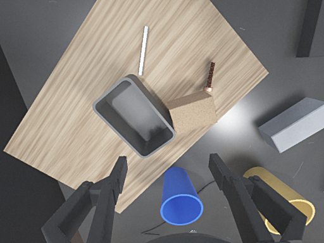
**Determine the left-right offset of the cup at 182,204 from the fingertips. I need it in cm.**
Right by 3.5cm

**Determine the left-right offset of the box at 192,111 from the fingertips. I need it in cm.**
Right by 4.0cm

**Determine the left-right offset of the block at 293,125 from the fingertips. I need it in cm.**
Right by 20.4cm

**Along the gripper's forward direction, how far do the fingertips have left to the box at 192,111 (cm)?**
8.3cm

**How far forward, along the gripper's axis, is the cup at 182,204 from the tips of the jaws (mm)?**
84mm

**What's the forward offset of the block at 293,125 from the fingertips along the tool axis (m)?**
0.093m

